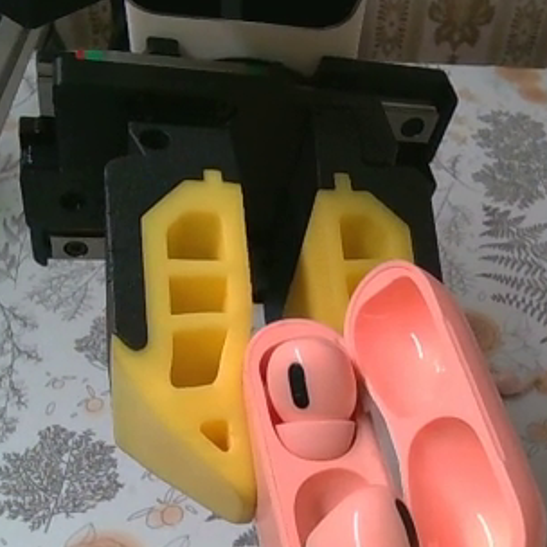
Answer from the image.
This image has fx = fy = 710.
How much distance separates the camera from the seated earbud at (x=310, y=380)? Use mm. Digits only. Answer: 119
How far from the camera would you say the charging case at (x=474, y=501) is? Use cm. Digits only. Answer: 11
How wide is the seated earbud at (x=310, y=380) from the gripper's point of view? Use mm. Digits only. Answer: 15
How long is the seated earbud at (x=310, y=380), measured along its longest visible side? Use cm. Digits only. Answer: 2
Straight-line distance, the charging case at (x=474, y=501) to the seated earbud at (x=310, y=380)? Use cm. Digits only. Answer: 3
